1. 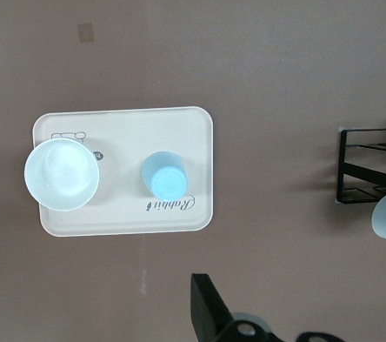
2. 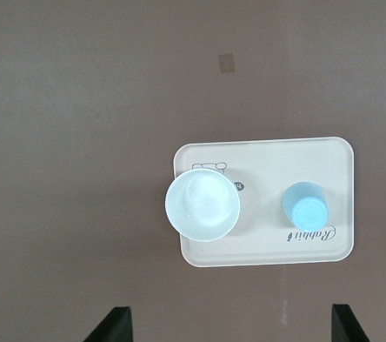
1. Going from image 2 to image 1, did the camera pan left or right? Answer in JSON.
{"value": "right"}
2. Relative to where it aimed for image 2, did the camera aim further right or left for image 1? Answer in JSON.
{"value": "right"}
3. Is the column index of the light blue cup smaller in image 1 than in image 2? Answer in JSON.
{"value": "yes"}
